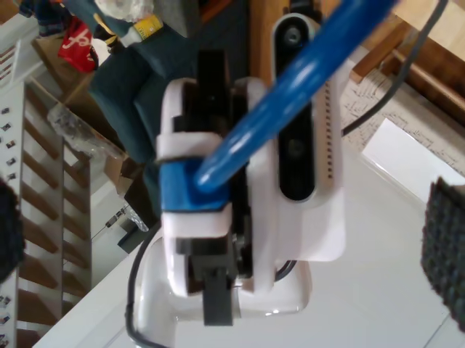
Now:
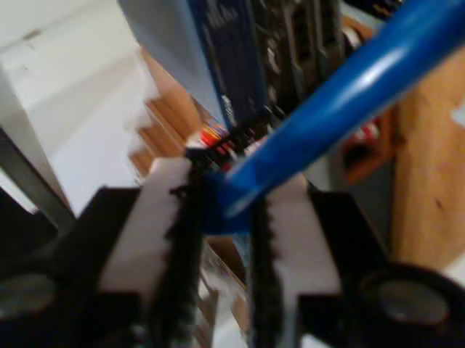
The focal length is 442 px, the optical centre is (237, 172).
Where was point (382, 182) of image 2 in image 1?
[238, 20]
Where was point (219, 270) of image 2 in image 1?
[83, 132]
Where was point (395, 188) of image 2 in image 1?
[251, 26]
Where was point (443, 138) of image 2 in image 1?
out of view
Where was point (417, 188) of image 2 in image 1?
[271, 25]
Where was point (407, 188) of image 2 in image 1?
[262, 25]
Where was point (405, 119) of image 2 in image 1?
out of view
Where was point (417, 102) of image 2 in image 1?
out of view
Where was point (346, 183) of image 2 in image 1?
[203, 22]
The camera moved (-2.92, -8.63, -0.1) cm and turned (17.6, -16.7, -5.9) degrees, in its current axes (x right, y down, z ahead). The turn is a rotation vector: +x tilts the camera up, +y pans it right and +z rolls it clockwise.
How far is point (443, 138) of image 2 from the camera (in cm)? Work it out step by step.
In image 1: out of view, so can't triangulate
Depth ≈ 206.0 cm
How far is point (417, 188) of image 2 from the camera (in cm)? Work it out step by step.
In image 1: (271, 25)
Lens distortion: small
Corrected for the turn = (271, 25) rotated by (-17.6, 16.7, 5.9) degrees = (411, 173)
Parallax in y = 173 - 188 = -15 px
Pixels from centre = 173 - 172 = 1 px
Depth = (focal length × move down - pixels from centre × move ahead) / parallax = (442 × (-8.63) - 1 × (-0.1)) / (-15) = (-3814.46 - (-0.1)) / (-15) = -3814.36 / (-15) = 254.3 cm
